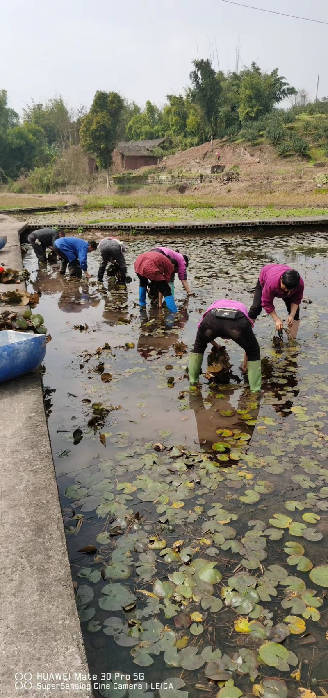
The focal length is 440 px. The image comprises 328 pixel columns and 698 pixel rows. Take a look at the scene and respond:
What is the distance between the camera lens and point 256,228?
17.5m

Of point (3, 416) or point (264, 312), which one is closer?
point (3, 416)

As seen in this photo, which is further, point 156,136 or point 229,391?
point 156,136

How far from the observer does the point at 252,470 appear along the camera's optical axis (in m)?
3.58

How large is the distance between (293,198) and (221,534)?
2903 cm

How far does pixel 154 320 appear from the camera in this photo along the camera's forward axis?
7.67 metres

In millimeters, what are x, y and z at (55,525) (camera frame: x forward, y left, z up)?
(2475, 604, -982)

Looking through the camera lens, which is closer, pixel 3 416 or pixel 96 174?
pixel 3 416

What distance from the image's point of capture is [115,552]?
9.04 feet

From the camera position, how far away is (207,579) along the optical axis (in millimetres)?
2516

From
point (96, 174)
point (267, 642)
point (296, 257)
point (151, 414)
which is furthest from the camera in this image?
point (96, 174)

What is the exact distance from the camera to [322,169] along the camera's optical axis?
3991 centimetres

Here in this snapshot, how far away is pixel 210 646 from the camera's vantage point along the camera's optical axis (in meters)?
2.15

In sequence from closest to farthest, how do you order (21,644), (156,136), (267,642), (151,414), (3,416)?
1. (21,644)
2. (267,642)
3. (3,416)
4. (151,414)
5. (156,136)

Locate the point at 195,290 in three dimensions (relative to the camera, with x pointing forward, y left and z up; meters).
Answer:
(9.36, -0.67, 1.23)

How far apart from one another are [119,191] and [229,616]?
154ft

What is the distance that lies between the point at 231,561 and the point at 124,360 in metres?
3.59

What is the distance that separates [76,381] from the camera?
536 cm

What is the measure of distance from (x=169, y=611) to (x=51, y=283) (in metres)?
9.61

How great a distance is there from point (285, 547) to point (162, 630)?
96 cm

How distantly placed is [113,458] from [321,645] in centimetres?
206

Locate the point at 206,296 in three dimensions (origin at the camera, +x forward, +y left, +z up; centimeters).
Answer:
(892, -85, 106)

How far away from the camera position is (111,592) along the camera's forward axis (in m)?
2.47
